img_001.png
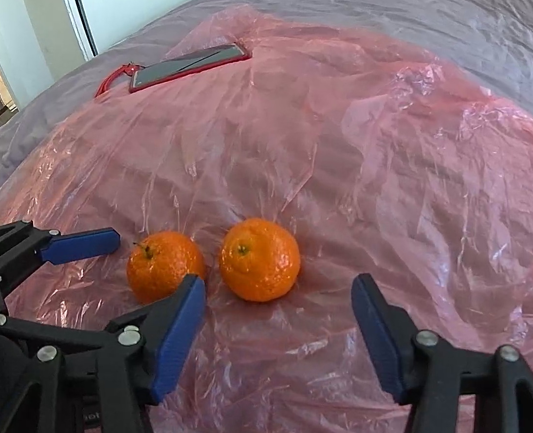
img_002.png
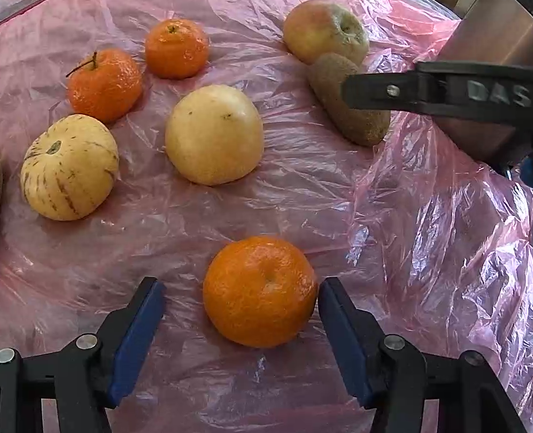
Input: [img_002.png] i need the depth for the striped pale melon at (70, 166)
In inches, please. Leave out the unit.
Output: 4.2
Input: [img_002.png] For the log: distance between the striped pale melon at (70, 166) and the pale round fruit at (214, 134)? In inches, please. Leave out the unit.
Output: 2.6
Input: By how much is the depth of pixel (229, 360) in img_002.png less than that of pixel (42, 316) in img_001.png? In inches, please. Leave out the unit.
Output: 2.0
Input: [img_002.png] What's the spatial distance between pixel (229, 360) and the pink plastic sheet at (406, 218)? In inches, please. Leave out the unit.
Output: 4.6
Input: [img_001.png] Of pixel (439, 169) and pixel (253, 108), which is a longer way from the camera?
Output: pixel (253, 108)
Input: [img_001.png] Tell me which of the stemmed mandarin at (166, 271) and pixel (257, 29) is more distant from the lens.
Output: pixel (257, 29)
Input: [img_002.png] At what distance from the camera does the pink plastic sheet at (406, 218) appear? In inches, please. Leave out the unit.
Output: 6.0
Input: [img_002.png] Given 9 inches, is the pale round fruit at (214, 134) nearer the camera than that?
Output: Yep.
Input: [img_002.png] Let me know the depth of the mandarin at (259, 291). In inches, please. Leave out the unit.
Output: 4.0
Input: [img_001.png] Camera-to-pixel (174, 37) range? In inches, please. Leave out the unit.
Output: 16.3
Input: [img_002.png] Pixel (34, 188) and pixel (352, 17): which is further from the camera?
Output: pixel (352, 17)
